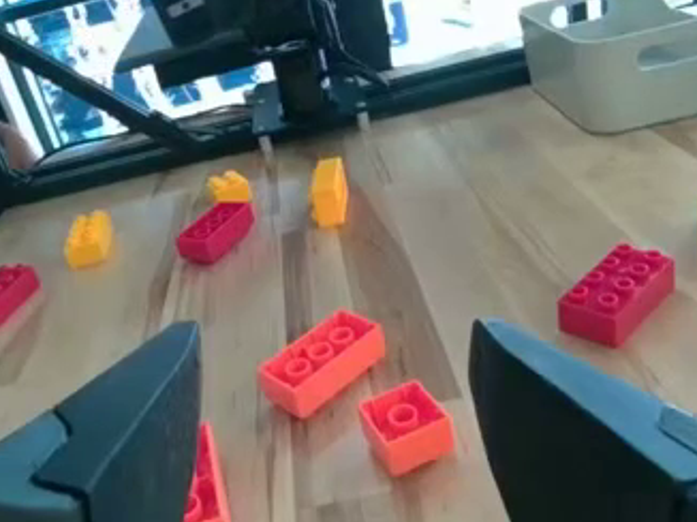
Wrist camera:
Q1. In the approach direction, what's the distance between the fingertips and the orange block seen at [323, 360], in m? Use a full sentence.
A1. In the gripper's forward direction, the gap from the tips to the orange block seen at [323, 360] measures 0.218 m.

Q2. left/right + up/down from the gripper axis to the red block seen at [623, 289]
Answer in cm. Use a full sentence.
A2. The alignment correction needed for the red block seen at [623, 289] in the gripper's own frame is 16.7 cm right and 9.8 cm down.

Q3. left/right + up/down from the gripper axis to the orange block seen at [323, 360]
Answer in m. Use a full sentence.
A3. The sideways and vertical offset from the gripper's axis to the orange block seen at [323, 360] is 0.013 m right and 0.134 m down.

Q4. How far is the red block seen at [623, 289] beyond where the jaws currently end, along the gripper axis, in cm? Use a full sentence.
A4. The gripper's remaining advance to be level with the red block seen at [623, 289] is 22.8 cm.

